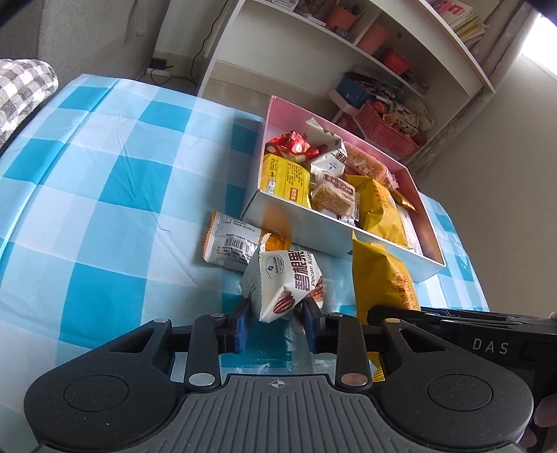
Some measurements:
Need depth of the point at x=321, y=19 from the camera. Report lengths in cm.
76 cm
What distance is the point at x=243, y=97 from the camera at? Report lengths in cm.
102 cm
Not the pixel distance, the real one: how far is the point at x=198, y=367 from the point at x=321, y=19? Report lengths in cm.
119 cm
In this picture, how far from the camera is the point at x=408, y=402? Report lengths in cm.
5 cm
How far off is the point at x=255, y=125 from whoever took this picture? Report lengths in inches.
13 in
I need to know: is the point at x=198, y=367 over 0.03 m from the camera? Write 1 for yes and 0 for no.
1
